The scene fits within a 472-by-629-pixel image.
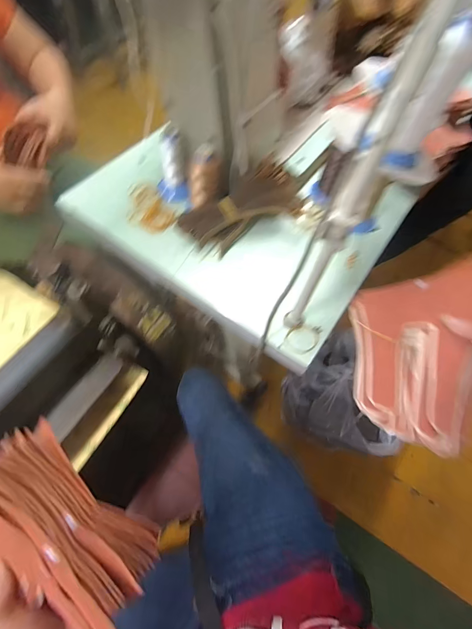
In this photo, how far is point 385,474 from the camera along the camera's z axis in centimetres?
103.7

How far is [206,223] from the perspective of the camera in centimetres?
50.8

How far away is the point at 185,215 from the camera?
51.3 cm

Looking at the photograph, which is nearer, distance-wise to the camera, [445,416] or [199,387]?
[445,416]

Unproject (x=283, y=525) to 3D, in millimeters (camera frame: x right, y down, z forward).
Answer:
(70, 312, 465)

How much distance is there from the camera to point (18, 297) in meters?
0.767

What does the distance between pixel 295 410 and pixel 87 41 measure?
2.152 meters

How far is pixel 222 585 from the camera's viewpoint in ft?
1.345

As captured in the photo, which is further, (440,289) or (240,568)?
(240,568)

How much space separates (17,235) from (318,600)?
0.916 metres

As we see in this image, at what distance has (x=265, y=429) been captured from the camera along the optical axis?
3.729 feet

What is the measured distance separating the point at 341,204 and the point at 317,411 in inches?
29.71

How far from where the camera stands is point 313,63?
2.054ft

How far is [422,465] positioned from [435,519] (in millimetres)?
156

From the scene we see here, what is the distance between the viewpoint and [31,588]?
0.261 m

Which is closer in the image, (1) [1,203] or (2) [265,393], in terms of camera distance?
(1) [1,203]

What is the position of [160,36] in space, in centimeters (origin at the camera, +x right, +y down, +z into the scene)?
(-10.2, -37.3, 42.2)

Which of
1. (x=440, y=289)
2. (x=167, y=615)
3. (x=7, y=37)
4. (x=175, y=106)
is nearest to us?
(x=440, y=289)

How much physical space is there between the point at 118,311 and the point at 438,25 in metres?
0.519

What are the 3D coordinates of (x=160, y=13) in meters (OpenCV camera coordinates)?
(-0.095, -0.381, 0.397)

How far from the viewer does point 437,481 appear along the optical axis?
105.0 centimetres

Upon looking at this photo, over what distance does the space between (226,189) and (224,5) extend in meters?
0.230

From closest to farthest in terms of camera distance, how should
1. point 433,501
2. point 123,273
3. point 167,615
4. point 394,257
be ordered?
point 167,615, point 123,273, point 433,501, point 394,257
